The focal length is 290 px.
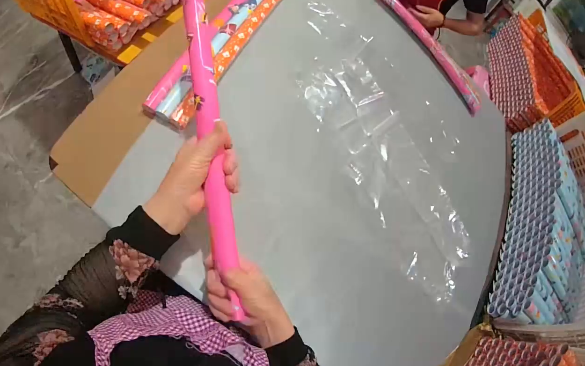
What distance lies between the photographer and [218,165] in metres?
0.337

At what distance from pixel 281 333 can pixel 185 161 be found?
0.269 m

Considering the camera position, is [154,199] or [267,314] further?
[267,314]

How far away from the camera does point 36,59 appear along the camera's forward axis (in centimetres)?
81.7

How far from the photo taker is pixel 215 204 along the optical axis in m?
0.335

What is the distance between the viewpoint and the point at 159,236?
331 millimetres

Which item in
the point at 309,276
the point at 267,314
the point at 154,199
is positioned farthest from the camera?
the point at 309,276

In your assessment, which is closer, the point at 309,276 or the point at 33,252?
the point at 309,276

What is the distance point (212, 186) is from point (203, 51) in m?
0.178

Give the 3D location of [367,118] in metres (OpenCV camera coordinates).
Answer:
(0.164, -0.135, 0.595)

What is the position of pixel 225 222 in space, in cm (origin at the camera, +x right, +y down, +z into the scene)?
(-8.0, 4.8, 34.1)

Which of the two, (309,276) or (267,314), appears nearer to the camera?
(267,314)

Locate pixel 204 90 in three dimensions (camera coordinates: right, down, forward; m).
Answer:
(-0.105, -0.116, 0.335)

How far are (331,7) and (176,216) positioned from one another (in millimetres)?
681

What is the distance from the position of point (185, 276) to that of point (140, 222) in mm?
150

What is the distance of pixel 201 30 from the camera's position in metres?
0.333

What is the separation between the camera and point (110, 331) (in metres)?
0.214

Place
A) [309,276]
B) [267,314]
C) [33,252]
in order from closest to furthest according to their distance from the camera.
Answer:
[267,314], [309,276], [33,252]

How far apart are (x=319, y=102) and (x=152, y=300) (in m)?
0.490

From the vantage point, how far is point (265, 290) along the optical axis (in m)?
0.362

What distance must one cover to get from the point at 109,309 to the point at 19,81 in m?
1.189

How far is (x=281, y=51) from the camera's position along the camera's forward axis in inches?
23.67

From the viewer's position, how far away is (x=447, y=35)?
1841 millimetres
